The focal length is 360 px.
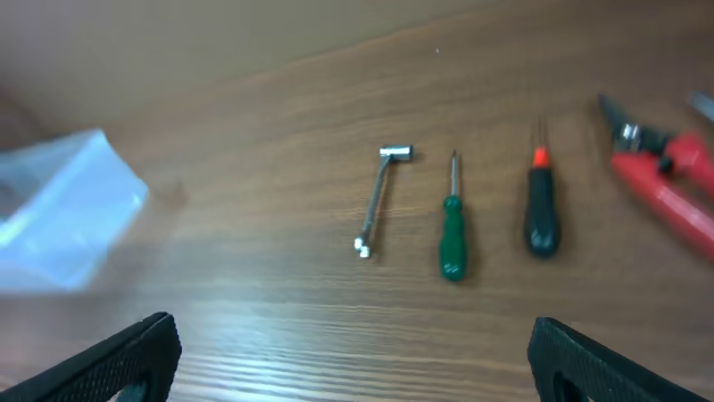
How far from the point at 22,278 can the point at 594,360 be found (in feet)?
1.81

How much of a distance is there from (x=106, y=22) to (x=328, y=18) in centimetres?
43.4

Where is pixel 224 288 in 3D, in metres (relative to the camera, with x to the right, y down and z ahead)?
(-0.117, 0.081, 0.327)

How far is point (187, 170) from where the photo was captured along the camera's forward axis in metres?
0.51

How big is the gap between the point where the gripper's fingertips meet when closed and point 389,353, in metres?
0.15

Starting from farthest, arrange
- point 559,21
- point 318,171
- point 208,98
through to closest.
point 208,98
point 559,21
point 318,171

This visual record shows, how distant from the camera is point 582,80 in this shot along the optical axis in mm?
341

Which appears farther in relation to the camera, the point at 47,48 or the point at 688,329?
the point at 47,48

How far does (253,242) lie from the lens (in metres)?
0.35

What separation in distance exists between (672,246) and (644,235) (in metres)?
0.01

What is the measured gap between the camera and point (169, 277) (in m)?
0.37

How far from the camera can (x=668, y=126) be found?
27.2cm

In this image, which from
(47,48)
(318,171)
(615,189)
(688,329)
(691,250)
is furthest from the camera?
(47,48)

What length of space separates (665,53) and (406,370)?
1.188 ft

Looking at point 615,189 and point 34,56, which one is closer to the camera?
point 615,189

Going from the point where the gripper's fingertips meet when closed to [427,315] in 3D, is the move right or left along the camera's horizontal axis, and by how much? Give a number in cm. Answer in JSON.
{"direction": "right", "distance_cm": 5.0}

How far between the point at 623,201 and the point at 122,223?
536 millimetres

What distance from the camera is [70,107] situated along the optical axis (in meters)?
0.86

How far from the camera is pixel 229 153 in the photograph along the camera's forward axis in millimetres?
500

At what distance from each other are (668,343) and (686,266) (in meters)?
0.05

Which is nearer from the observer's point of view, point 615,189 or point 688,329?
point 688,329

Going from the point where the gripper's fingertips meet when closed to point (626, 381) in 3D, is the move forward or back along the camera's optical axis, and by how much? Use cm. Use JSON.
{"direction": "back", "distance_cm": 3.2}

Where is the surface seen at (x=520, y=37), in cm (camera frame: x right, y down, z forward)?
(20.0, -19.5, 43.2)

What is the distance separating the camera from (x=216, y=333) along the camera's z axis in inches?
11.65

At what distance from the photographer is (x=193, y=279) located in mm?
350

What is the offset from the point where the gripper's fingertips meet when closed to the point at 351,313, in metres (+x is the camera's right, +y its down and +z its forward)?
(-0.001, 0.048, 0.169)

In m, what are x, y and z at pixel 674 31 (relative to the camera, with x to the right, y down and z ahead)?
(0.304, -0.159, 0.341)
